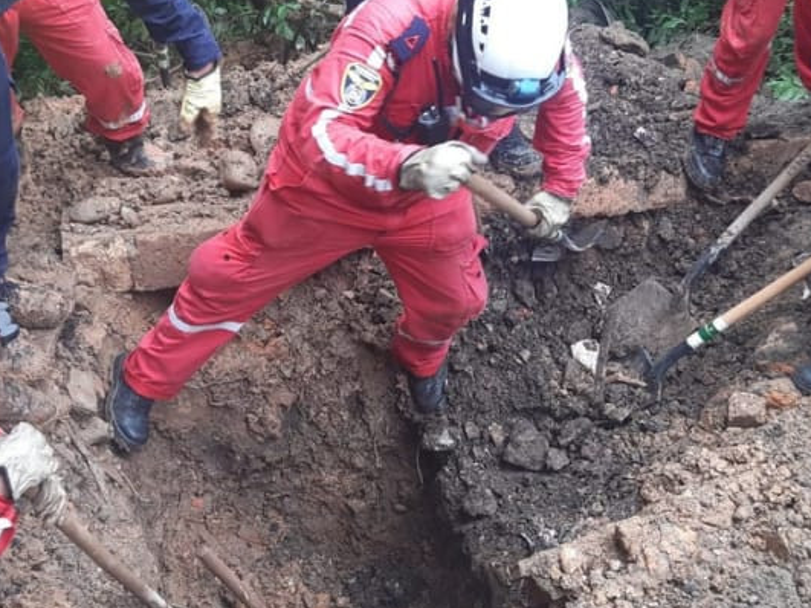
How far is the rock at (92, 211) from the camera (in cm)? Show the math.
Endpoints: (65, 212), (120, 206)
Real span ≈ 25.0 cm
Apparent span = √((120 - 65)² + (212 - 206)²) = 55 px
Focal length ≈ 990 px
Depth = focal length × real span / apparent span = 990 × 25.0 / 55 = 450.0 cm
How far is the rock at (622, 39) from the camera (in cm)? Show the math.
Endpoints: (601, 28), (649, 53)
Real span ≈ 28.7 cm
Apparent span = √((649 - 601)² + (53 - 28)²) = 54 px
Depth = focal length × real span / apparent span = 990 × 28.7 / 54 = 526.2 cm
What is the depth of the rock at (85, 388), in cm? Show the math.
Endpoints: (86, 370), (86, 415)
Real span ≈ 19.2 cm
Apparent span = 415 - 370 = 45 px
Depth = focal length × real span / apparent span = 990 × 19.2 / 45 = 422.4 cm
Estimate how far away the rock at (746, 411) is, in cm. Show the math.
Endpoints: (725, 409), (766, 409)
Real span ≈ 15.6 cm
Apparent span = 766 - 725 = 41 px
Depth = focal length × real span / apparent span = 990 × 15.6 / 41 = 376.7 cm
